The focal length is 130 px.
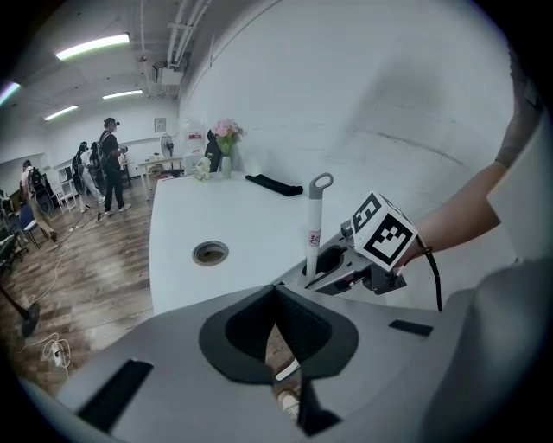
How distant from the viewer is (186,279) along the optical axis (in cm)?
17.6

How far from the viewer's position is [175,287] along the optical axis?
15.9 cm

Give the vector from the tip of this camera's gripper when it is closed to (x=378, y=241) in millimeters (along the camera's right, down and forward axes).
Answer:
(115, -30, 22)

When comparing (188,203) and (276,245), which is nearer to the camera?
(276,245)

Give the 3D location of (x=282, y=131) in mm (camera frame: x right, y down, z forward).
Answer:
(35, -469, 602)

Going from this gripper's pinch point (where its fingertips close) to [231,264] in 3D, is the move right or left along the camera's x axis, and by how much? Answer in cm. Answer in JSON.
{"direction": "left", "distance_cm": 8.7}

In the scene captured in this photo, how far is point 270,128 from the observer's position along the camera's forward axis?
64.9cm

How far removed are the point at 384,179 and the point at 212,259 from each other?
533 mm

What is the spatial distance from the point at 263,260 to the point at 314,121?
0.576 m

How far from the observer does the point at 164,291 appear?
5.86 inches

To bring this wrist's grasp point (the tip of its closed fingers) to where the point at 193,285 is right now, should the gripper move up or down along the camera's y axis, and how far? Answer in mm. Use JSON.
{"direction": "down", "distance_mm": 45}

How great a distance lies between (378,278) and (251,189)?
0.562m

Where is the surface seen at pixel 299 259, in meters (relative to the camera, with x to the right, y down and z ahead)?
(0.048, 0.074, 0.252)

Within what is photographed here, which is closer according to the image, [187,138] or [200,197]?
[200,197]

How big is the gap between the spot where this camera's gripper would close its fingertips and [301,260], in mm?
147

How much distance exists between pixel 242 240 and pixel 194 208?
22.8 cm

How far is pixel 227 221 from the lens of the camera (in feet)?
1.101

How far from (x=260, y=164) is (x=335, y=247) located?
0.736 meters

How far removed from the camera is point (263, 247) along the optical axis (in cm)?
27.0

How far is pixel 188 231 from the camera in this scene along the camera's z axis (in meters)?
0.279

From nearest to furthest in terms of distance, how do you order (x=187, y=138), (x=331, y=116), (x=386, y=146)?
(x=386, y=146) → (x=331, y=116) → (x=187, y=138)

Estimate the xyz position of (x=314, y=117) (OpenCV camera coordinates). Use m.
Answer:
(0.165, -0.446, 0.456)

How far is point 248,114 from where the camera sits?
2.457ft

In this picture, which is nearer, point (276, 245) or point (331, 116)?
point (276, 245)

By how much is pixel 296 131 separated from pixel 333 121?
18.3 cm

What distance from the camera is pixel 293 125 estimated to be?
0.542m

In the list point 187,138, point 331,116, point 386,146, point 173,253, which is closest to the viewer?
point 173,253
